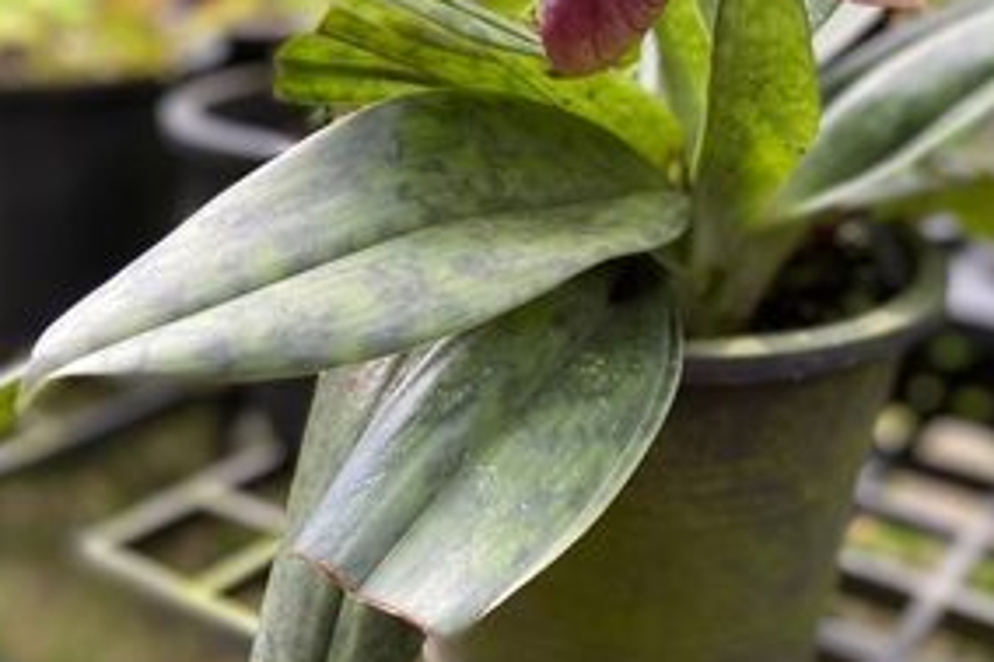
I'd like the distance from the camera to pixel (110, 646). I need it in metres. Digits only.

0.740

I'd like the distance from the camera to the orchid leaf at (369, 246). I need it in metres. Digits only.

0.402

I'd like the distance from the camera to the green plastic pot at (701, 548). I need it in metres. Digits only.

0.458

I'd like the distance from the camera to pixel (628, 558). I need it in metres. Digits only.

0.454

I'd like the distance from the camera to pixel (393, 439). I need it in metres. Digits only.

0.401

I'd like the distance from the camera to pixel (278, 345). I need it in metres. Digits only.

0.380

